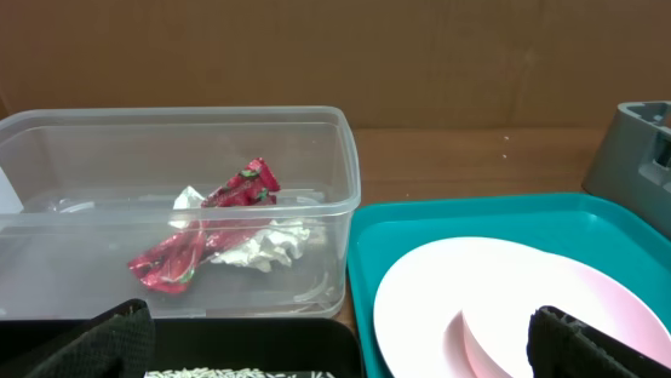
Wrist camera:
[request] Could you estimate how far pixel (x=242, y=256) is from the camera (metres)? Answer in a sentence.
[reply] The depth of pixel (x=242, y=256) is 0.273 metres.
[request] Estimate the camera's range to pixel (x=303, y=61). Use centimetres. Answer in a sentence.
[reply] Along the camera's viewing axis, pixel (x=303, y=61) is 56.9 centimetres out.
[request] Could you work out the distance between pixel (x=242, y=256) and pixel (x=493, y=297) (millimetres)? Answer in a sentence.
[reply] As the crow flies, pixel (x=242, y=256) to pixel (x=493, y=297) is 191 millimetres.
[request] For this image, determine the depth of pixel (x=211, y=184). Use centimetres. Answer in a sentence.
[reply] Pixel (x=211, y=184) is at a depth of 43.0 centimetres.
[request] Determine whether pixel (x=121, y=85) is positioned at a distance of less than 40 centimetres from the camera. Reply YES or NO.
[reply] NO
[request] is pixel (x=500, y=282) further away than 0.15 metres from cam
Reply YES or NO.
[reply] YES
